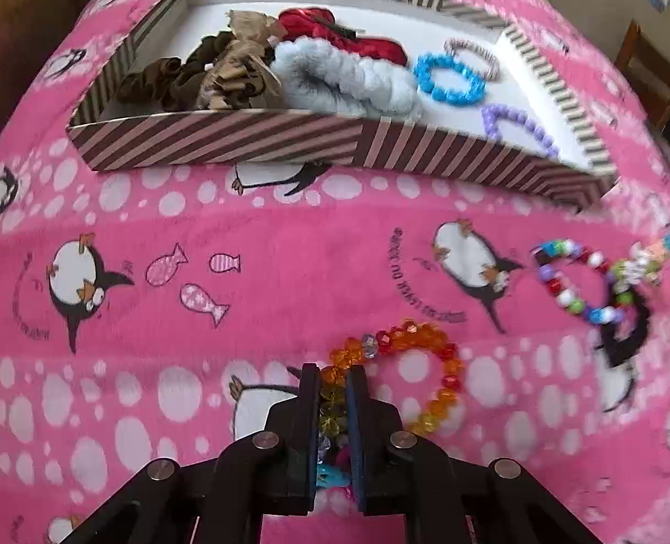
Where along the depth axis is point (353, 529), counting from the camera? 10.3cm
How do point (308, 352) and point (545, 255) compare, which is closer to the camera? Point (308, 352)
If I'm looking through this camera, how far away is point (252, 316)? 13.3cm
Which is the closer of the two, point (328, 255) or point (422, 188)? Point (328, 255)
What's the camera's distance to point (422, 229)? 16.1cm
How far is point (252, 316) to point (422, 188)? 10.8cm
